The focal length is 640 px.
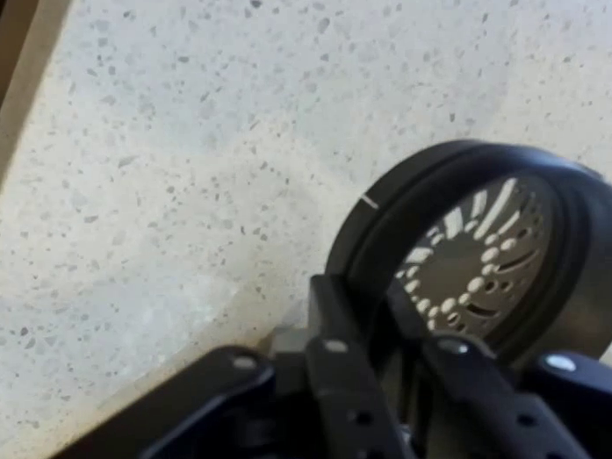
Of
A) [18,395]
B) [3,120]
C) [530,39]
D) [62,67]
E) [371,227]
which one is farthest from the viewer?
[530,39]

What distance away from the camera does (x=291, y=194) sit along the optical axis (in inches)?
10.58

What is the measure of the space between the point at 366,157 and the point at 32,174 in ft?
0.458

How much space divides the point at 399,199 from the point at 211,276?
0.412 ft

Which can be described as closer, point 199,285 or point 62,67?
point 62,67

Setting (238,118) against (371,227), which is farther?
(238,118)

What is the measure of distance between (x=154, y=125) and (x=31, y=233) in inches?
2.24

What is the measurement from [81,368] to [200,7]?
5.74 inches

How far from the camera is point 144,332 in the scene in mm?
259

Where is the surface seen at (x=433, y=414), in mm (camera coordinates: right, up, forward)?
(24, -36, 126)

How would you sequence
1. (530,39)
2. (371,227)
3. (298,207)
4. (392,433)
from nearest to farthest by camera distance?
1. (392,433)
2. (371,227)
3. (298,207)
4. (530,39)

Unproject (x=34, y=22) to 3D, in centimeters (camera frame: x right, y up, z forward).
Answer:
(-9.2, 7.0, 21.2)

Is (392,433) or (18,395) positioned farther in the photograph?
(18,395)

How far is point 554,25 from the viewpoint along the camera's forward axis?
307mm

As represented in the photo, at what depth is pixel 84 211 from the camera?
22.1cm

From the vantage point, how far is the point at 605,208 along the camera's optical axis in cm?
19.1

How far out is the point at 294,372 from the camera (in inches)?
5.02

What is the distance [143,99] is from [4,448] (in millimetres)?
153

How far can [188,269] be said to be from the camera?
257mm

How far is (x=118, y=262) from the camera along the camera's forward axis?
238mm

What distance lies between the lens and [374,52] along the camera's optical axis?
0.259 m

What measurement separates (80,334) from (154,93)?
98mm

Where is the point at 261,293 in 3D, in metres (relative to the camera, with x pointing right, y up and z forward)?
(-0.020, -0.029, 0.285)
